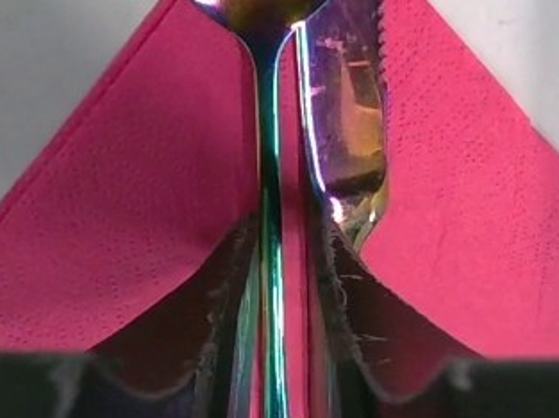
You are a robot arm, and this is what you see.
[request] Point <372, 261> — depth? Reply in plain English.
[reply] Approximately 6.8 inches.
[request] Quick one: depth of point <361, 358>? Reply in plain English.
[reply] Looks like 3.1 inches.
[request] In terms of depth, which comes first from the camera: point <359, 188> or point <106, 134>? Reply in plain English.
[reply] Pretty sure it's point <106, 134>.
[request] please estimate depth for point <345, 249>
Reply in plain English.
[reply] The depth is 4.8 inches.
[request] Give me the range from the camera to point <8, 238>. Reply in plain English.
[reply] 5.2 inches from the camera.
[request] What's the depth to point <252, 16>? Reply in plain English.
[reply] Around 4.6 inches.
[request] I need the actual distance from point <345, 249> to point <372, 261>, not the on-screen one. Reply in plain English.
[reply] Close to 2.1 inches.
